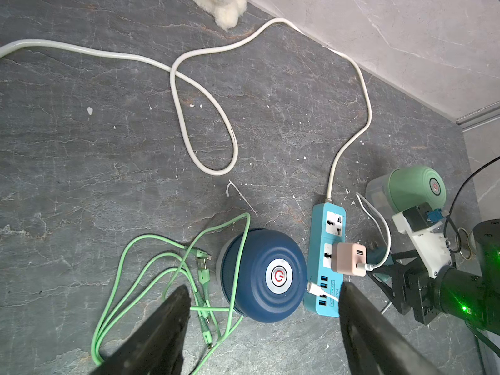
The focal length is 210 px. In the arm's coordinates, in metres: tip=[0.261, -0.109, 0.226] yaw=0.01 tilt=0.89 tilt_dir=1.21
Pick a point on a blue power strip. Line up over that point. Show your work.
Blue power strip: at (327, 231)
Spot straight below the gripper: (200, 271)
Error right in the picture ≈ 0.191 m
Error up in the picture ≈ 0.054 m
Picture right, in the arm's axes = (cos(yaw), sin(yaw)) = (cos(0.01), sin(0.01)) = (1.000, 0.010)
Picture up, in the arm's axes = (-sin(yaw), cos(yaw)) = (-0.010, 1.000)
Move = error right × picture right + error up × picture up = 0.191 × (1.000, 0.010) + 0.054 × (-0.010, 1.000) = (0.190, 0.056) m
Goal = tip + move = (0.261, -0.109) + (0.190, 0.056) = (0.451, -0.053) m
Length of the move = √(0.190² + 0.056²) = 0.198 m
Already lined up (within 0.02 m)? 0.198 ≥ 0.02, so no
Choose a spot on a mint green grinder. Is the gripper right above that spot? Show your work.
Mint green grinder: at (410, 186)
Spot straight below the gripper: (200, 271)
Error right in the picture ≈ 0.321 m
Error up in the picture ≈ 0.122 m
Picture right, in the arm's axes = (cos(yaw), sin(yaw)) = (cos(0.01), sin(0.01)) = (1.000, 0.010)
Picture up, in the arm's axes = (-sin(yaw), cos(yaw)) = (-0.010, 1.000)
Move = error right × picture right + error up × picture up = 0.321 × (1.000, 0.010) + 0.122 × (-0.010, 1.000) = (0.320, 0.125) m
Goal = tip + move = (0.261, -0.109) + (0.320, 0.125) = (0.581, 0.016) m
Length of the move = √(0.320² + 0.125²) = 0.344 m
Lined up (within 0.02 m)? 0.344 ≥ 0.02, so no
